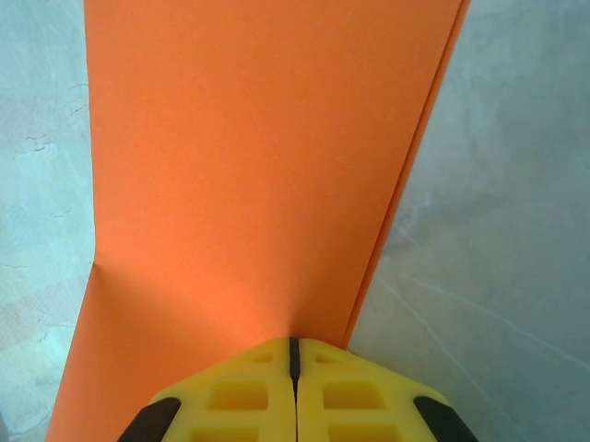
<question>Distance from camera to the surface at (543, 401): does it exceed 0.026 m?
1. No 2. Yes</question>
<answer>2.</answer>
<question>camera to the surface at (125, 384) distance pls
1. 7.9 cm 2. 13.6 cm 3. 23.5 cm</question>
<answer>2.</answer>
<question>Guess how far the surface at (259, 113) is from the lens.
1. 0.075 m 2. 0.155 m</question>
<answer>1.</answer>
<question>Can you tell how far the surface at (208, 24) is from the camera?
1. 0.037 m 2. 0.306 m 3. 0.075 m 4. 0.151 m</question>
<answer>3.</answer>
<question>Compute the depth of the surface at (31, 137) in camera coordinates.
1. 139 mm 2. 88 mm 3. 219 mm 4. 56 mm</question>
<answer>1.</answer>
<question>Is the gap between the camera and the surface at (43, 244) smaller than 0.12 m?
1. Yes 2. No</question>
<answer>2.</answer>
